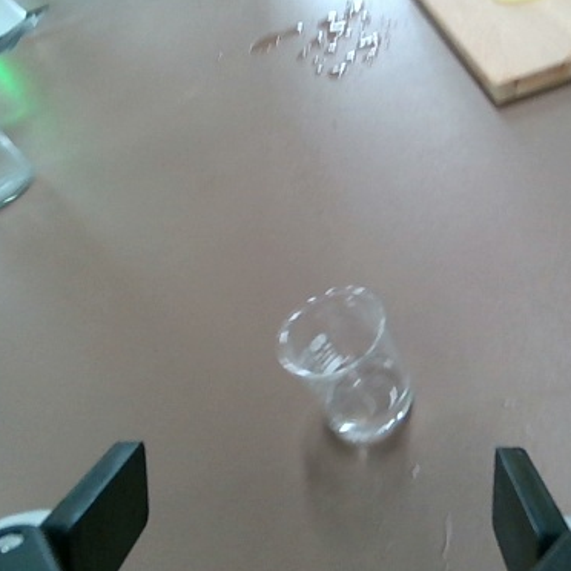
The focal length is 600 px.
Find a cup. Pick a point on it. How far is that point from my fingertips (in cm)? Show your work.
Where the fingertips would meet: pixel (325, 458), depth ≈ 16.4 cm
Cup: pixel (372, 389), depth ≈ 27.5 cm
Forward = object depth - fingertip depth = 27.5 - 16.4 = 11.1 cm
Right of the fingertips ≈ 1.4 cm
Down from the fingertips ≈ 0.8 cm
Total distance = sqrt(forward^2 + right^2 + down^2) = sqrt(11.1^2 + 1.4^2 + 0.8^2) = 11.2 cm
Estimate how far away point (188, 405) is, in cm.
32.6
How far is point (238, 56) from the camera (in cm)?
66.2
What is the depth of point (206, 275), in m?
0.403
